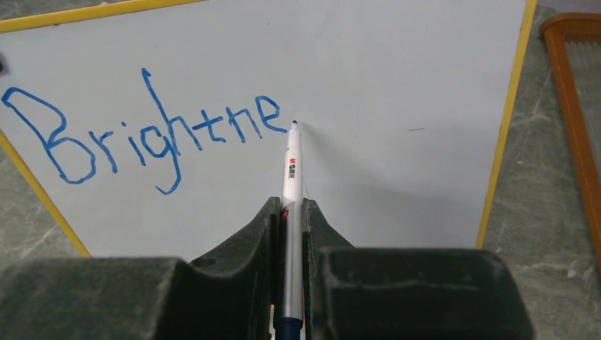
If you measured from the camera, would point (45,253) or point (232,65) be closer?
point (232,65)

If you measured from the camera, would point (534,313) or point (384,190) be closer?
point (384,190)

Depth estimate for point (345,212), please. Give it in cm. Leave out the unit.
25.4

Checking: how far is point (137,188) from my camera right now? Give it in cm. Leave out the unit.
22.6

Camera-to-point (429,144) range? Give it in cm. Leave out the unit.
23.0

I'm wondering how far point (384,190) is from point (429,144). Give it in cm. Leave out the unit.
5.0

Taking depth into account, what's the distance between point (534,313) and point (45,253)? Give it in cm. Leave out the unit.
55.7

